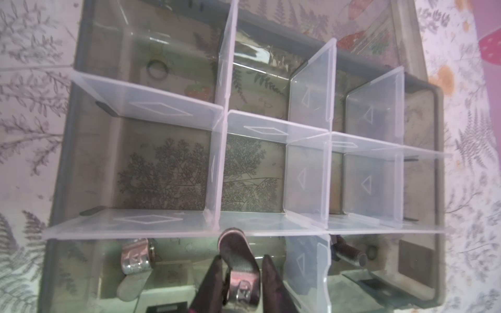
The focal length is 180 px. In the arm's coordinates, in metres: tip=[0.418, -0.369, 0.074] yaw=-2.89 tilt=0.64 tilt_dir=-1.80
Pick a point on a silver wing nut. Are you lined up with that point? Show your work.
Silver wing nut: pixel (238, 270)
Where the gripper would land if lowered straight down: (245, 261)
Gap right in the picture ≈ -0.005 m
Gap up in the picture ≈ -0.001 m
Picture right, in the arm's axes = (cos(yaw), sin(yaw)) = (cos(-2.89), sin(-2.89)) = (-0.969, -0.249)
Picture up, in the arm's axes = (-sin(yaw), cos(yaw)) = (0.249, -0.969)
Move = gap right · picture right + gap up · picture up = -0.005 · (-0.969, -0.249) + (-0.001) · (0.249, -0.969) = (0.005, 0.002) m
New position = tip + move = (0.418, -0.369) + (0.005, 0.002) = (0.423, -0.367) m
Length of the move = √(0.005² + 0.002²) = 0.005 m
Lined up (within 0.02 m)? 0.005 < 0.02, so yes
